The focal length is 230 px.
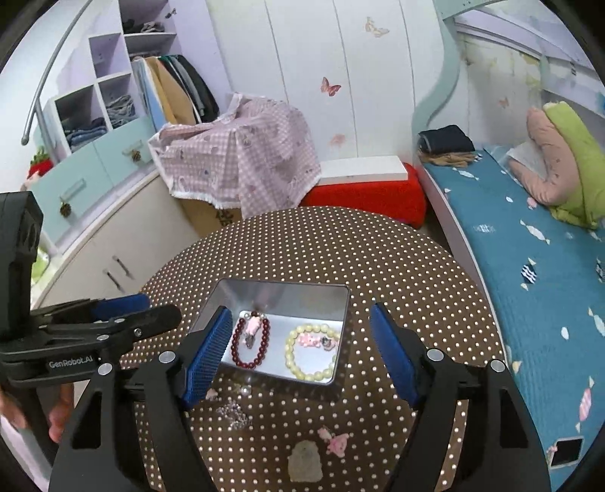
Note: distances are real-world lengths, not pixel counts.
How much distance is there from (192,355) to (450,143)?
1440 mm

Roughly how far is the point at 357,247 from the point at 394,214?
1084 mm

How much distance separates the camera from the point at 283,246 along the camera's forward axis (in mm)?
382

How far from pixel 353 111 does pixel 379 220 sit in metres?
1.224

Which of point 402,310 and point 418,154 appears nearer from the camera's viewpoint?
point 402,310

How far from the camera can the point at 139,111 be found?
0.840 meters

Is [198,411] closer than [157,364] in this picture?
No

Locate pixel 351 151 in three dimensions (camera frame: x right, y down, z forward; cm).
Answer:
(35.4, -67.4, 144.0)

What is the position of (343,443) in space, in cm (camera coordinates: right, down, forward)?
(4.0, 16.8, 15.1)

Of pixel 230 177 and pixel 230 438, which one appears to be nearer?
pixel 230 438

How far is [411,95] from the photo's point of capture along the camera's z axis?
108.1cm

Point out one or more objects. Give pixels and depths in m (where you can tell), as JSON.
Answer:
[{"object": "grey pendant", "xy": [304, 462]}, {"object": "pink figure charm", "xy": [334, 441], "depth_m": 0.155}]

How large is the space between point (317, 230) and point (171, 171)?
0.859 metres

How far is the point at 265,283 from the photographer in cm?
23.6

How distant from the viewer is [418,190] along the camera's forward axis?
116.7 centimetres

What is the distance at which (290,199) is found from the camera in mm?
1153

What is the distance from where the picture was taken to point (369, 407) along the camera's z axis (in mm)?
176

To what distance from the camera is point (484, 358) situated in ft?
0.555
